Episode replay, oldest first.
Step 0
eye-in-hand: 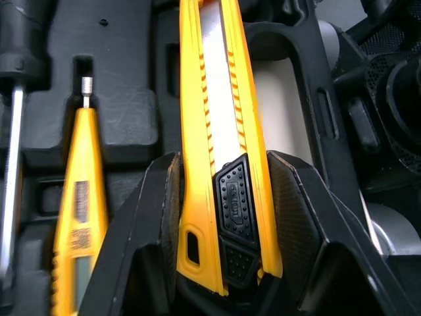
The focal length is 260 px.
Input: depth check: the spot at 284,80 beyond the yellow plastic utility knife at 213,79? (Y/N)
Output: Y
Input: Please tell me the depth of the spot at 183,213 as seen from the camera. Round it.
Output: around 0.09 m
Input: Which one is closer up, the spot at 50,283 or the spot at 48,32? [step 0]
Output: the spot at 50,283
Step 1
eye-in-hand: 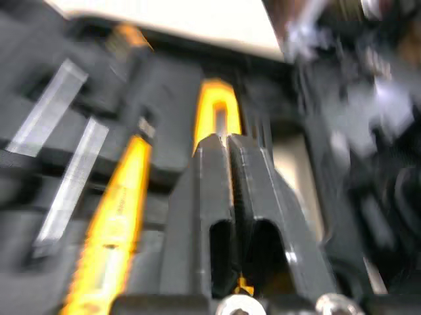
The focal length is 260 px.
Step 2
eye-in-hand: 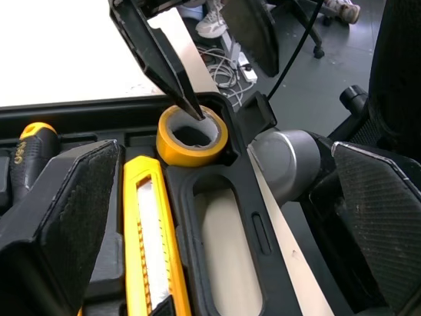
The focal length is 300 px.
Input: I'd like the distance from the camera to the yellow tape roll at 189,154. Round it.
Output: around 0.19 m
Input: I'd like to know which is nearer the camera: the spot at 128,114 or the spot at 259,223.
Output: the spot at 259,223
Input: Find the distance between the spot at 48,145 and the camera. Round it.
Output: around 0.20 m
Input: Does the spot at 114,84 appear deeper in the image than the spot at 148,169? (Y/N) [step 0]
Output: Y
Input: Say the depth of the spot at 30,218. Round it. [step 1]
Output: around 0.11 m
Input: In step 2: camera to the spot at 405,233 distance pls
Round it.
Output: around 0.07 m
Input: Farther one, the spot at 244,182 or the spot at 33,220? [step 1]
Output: the spot at 33,220
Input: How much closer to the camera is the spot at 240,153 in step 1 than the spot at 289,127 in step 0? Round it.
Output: 0.07 m
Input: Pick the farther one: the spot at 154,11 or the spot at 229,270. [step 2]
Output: the spot at 154,11
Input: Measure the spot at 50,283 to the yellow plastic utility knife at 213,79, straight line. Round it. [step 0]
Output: around 0.10 m
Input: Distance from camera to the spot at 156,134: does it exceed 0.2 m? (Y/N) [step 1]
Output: N
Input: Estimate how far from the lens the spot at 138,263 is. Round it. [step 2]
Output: around 0.16 m
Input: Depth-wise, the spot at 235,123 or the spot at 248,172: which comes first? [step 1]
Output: the spot at 248,172
